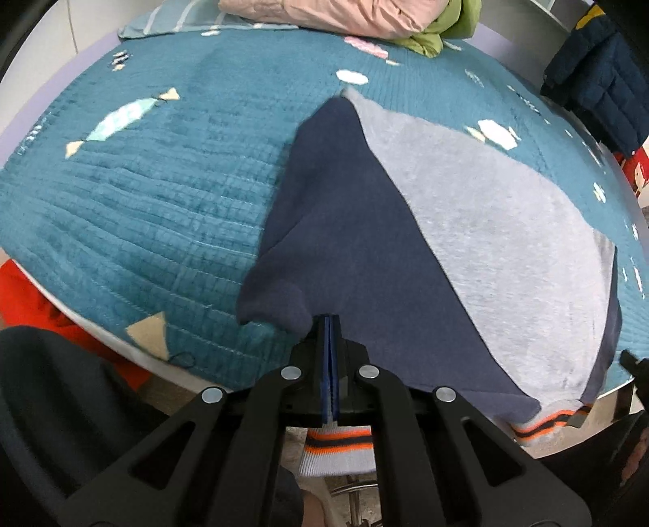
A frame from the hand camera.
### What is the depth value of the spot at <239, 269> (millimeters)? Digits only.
145

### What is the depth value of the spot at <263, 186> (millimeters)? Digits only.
169

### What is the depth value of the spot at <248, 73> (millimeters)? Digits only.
237

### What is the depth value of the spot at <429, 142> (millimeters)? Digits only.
192

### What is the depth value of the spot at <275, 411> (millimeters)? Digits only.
59

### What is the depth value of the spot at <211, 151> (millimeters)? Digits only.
177

